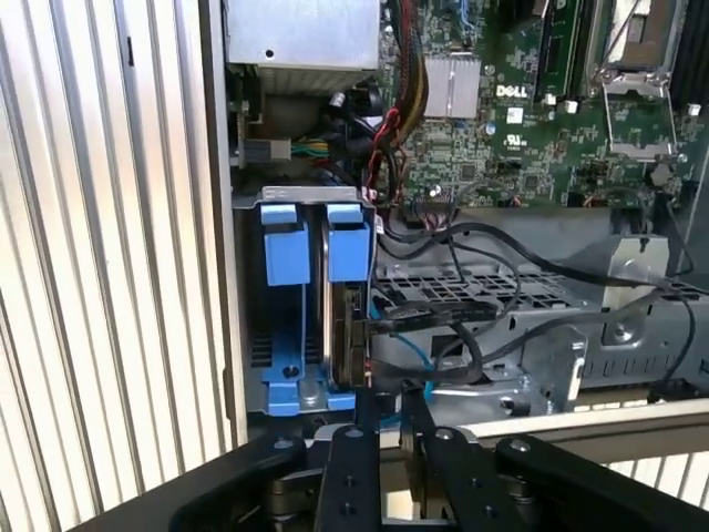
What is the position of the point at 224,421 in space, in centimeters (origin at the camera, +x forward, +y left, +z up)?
(39.2, 11.6, -13.4)

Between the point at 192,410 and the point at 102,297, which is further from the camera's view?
the point at 192,410

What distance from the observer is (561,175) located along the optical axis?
0.376 metres

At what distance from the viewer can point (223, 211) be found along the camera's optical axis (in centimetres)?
18.7

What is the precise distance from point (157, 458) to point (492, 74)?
16.91 inches

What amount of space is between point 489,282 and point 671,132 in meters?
0.206

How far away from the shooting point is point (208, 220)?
0.348 metres

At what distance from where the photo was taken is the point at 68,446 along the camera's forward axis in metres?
0.372

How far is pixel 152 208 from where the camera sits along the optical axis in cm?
33.7

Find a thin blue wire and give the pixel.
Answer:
(418, 353)

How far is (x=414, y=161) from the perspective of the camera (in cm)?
34.6

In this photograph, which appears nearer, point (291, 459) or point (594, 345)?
point (291, 459)

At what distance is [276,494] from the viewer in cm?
9.6

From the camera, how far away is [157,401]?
0.376 metres

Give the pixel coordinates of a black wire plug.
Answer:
(388, 317)

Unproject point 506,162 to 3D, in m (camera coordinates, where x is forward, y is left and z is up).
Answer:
(0.358, -0.125, 0.090)

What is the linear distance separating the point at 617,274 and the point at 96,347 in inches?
16.06

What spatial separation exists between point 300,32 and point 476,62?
197 mm

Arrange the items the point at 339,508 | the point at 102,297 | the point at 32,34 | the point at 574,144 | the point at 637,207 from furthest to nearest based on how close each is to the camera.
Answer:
the point at 637,207 > the point at 574,144 > the point at 102,297 > the point at 32,34 > the point at 339,508

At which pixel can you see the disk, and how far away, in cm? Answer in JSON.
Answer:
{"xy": [345, 316], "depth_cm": 23.2}

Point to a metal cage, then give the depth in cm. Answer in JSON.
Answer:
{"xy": [521, 300], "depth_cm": 33.1}
